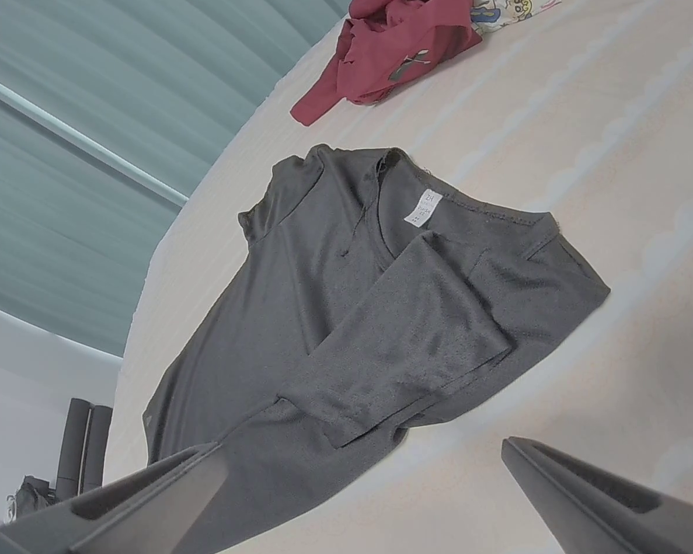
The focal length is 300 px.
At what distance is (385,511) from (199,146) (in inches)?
69.53

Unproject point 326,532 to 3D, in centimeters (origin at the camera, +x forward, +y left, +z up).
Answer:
(16.4, 1.5, -17.1)

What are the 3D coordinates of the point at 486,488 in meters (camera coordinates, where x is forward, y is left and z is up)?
(0.121, -0.070, -0.105)

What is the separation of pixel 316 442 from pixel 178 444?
0.929ft

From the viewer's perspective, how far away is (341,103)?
0.483m

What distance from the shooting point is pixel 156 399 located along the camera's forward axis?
452 millimetres

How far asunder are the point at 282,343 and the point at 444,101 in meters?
0.296

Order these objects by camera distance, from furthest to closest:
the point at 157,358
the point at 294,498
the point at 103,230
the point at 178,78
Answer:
the point at 103,230 > the point at 178,78 > the point at 157,358 > the point at 294,498

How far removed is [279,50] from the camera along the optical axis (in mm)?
1291

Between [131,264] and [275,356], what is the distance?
6.620ft

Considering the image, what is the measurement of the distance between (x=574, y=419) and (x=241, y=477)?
270 mm

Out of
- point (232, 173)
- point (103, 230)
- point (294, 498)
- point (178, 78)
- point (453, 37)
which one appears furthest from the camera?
point (103, 230)

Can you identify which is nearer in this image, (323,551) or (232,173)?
(323,551)

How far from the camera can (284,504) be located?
19.5cm

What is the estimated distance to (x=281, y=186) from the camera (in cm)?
44.6

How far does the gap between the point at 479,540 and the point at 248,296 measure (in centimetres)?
34.7

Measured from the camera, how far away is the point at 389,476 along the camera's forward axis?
158 mm

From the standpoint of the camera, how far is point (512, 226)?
0.571 feet

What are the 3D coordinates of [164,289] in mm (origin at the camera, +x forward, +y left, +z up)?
(838, 551, -33)

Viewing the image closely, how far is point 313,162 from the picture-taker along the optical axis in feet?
1.294

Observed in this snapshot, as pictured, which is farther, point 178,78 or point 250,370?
point 178,78

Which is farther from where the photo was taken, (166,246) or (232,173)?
(166,246)

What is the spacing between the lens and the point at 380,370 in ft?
0.608
